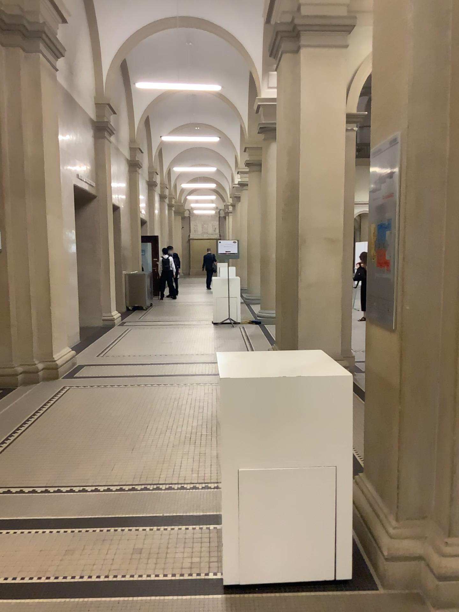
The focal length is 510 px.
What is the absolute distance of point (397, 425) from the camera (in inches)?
95.7

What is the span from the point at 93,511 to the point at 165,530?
0.49 meters

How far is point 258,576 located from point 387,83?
7.75 feet

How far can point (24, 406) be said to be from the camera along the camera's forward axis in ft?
16.1

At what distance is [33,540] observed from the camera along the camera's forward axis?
2721 mm

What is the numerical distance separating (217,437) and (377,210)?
1.35m

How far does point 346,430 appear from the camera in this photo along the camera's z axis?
7.51 feet

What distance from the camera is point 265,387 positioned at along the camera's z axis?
2252 mm

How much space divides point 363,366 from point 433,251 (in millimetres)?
794

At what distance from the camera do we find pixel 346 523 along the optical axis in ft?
7.59

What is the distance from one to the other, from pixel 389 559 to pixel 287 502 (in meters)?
0.55

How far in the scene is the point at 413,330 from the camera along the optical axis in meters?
2.32

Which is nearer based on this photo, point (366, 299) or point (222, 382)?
point (222, 382)

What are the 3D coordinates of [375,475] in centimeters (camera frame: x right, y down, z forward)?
(76, 91, 261)

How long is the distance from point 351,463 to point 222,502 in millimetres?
664

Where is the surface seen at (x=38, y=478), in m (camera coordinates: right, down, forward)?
(-1.30, 1.22, 3.46)

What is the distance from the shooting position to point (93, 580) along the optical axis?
7.85ft

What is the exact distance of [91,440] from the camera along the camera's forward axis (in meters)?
4.12

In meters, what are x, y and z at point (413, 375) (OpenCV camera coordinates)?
(0.85, 0.35, 2.34)
